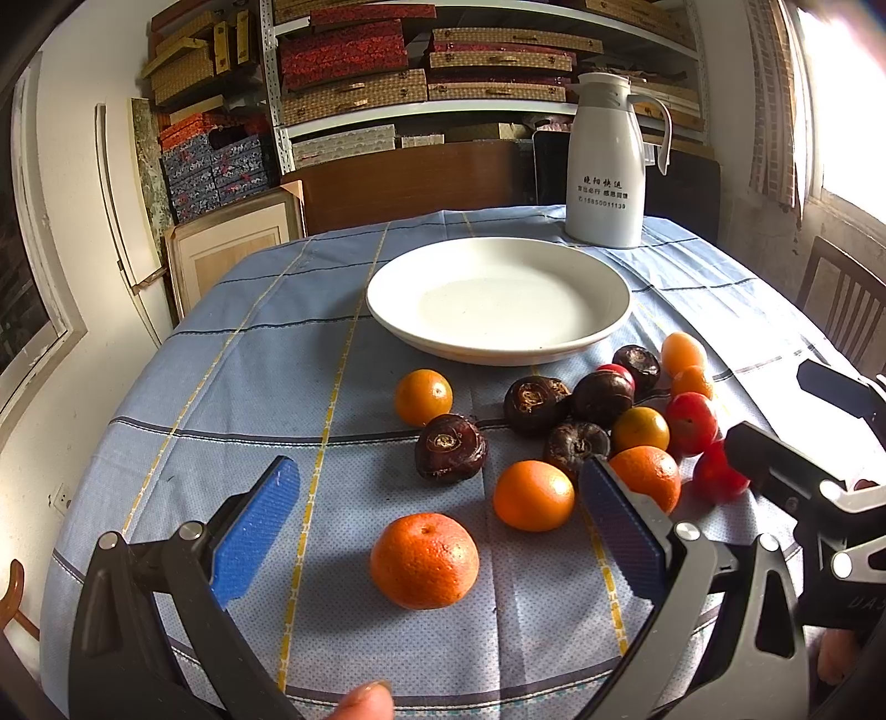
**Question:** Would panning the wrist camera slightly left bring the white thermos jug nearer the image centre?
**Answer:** No.

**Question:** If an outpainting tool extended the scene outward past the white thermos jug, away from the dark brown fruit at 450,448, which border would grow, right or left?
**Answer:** Right.

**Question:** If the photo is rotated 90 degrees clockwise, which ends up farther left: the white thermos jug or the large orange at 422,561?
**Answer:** The large orange.

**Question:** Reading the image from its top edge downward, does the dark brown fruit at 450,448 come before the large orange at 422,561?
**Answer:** Yes.

